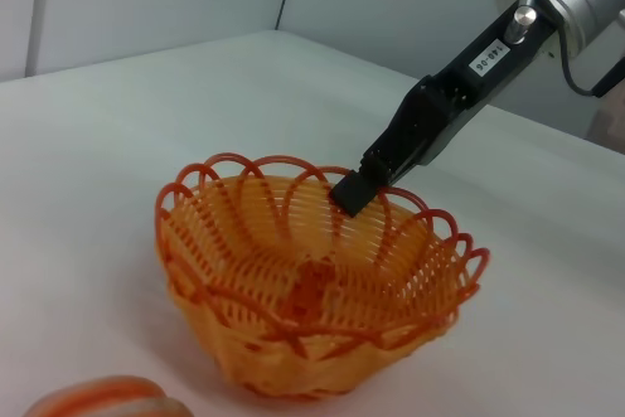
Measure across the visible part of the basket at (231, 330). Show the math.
Real size ≈ 12.1 cm
Opposite edges: (155, 227), (443, 334)
Apparent size = √((443 − 155)² + (334 − 227)²) = 307 px
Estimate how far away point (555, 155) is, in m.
0.70
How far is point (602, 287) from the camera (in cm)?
46.8
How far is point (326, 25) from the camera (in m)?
0.89
